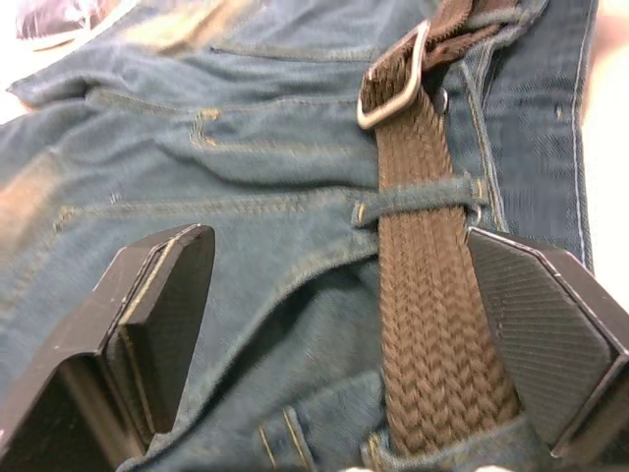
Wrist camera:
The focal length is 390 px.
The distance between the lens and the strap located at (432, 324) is 12.0 cm.
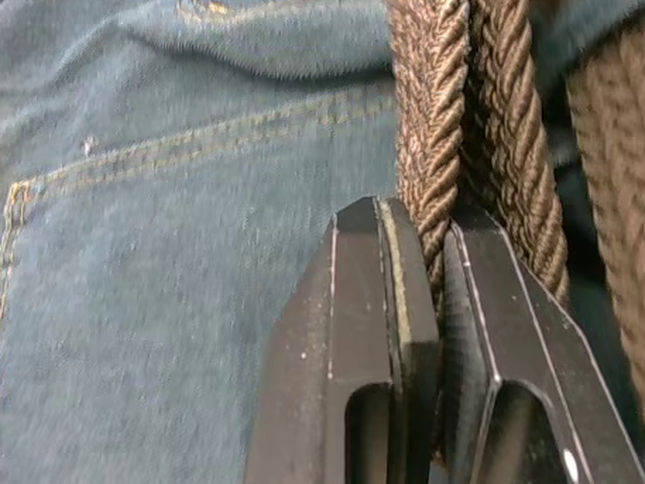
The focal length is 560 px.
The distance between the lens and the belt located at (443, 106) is 8.0 cm.
